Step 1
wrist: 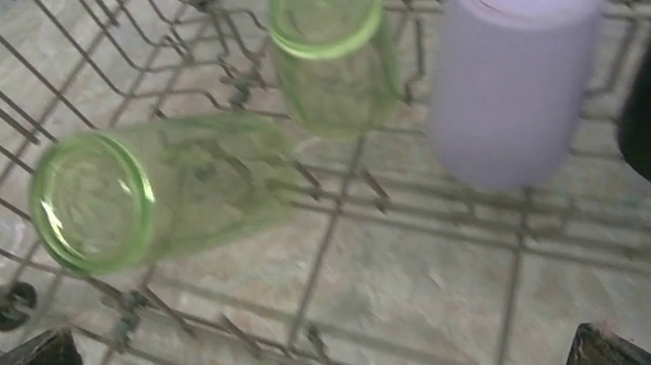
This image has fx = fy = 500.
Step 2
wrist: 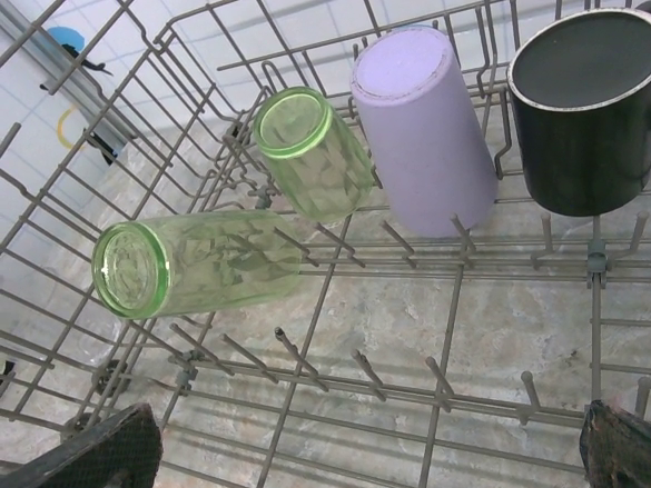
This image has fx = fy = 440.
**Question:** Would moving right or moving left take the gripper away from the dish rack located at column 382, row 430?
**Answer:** left

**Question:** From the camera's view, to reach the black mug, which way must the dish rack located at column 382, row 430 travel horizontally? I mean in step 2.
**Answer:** right

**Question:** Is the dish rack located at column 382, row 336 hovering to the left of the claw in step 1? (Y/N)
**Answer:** N

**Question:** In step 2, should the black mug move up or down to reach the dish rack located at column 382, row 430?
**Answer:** down

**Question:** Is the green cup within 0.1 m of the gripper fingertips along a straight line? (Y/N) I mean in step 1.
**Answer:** N

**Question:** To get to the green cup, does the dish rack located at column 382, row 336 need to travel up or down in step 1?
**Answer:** up

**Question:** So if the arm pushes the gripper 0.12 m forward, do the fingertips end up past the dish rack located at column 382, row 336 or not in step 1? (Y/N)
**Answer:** N

